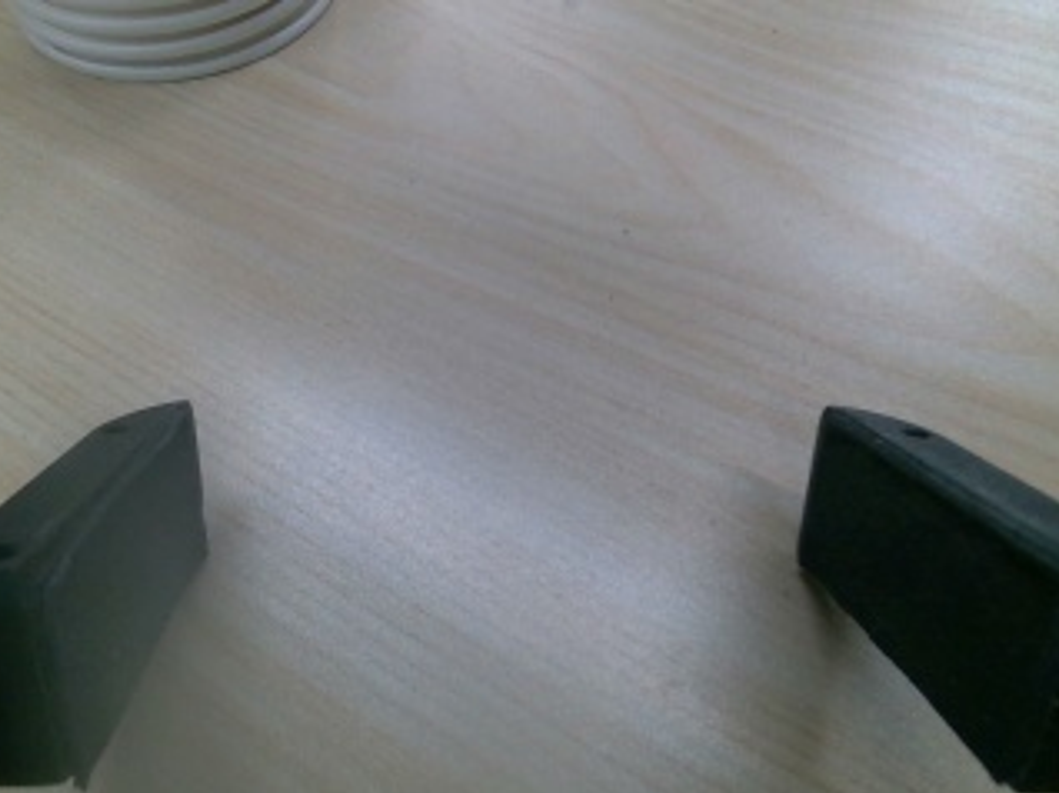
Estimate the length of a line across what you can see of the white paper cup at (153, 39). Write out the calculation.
Actual span ≈ 5.2 cm
Edge pixels: (31, 39), (291, 39)
Span in pixels = 291 - 31 = 260 px
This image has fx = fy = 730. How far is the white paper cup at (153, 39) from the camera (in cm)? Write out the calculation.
Distance = focal length × actual span / span in pixels = 730 × 5.2 / 260 = 14.6 cm
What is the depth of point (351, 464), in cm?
10.7
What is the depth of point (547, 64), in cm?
14.9
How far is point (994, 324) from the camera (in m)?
0.12
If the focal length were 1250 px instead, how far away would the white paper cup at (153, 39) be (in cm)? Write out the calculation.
Distance = focal length × actual span / span in pixels = 1250 × 5.2 / 260 = 25.0 cm
